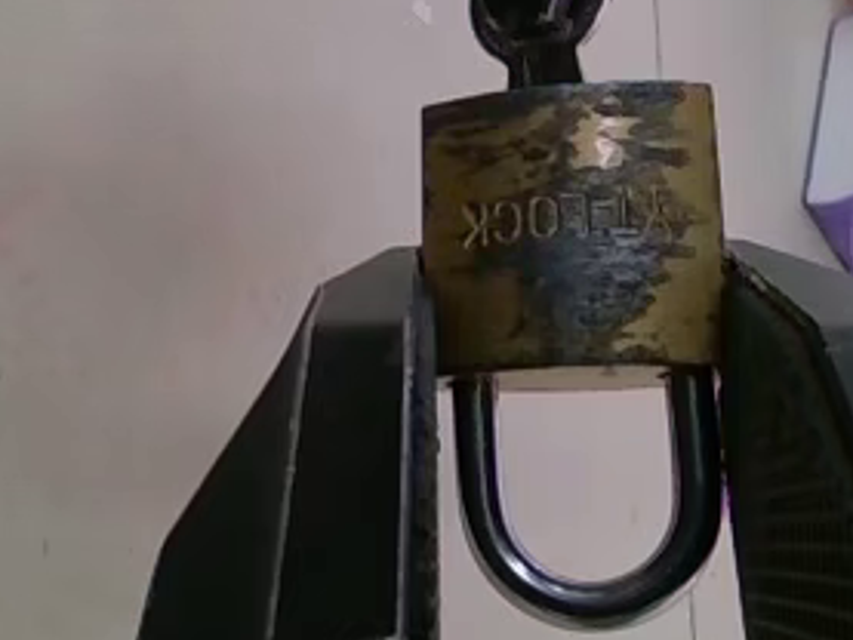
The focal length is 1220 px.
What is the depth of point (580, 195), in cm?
9.4
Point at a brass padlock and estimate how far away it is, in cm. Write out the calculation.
Position in the image: (571, 195)
Edge pixels: (572, 84), (572, 623)
Apparent size = 623 - 84 = 539 px
Physical size ~ 4.3 cm
Distance from the camera = focal length * physical size / apparent size = 1220 * 4.3 / 539 = 9.7 cm
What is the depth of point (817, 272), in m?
0.089
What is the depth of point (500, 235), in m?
0.095
